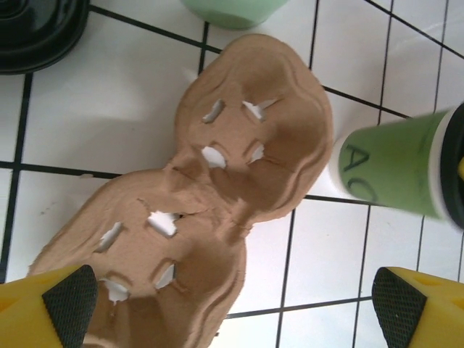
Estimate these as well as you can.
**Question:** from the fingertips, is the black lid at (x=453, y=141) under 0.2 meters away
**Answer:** Yep

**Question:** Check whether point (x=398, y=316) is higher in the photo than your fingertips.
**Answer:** Nope

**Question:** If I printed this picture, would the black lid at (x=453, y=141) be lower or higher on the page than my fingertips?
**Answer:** Higher

